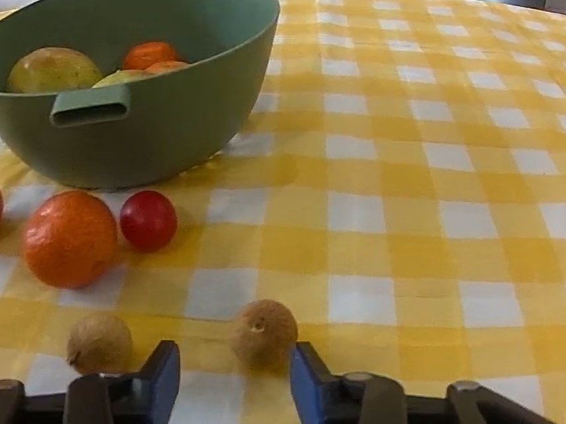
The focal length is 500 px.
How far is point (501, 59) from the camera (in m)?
0.39
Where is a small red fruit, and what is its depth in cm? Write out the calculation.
Pixel: (146, 218)
Opposite edges: (127, 199), (169, 241)
Size in the image = √((169 − 127)² + (241 − 199)²) = 59 px
Physical size ≈ 2.9 cm
Depth = focal length × physical size / size in the image = 500 × 2.9 / 59 = 24.6 cm
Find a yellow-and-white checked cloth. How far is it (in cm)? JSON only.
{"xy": [498, 198], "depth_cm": 25.7}
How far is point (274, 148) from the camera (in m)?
0.30
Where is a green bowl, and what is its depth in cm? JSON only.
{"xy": [124, 135], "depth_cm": 22.4}
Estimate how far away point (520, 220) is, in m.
0.24
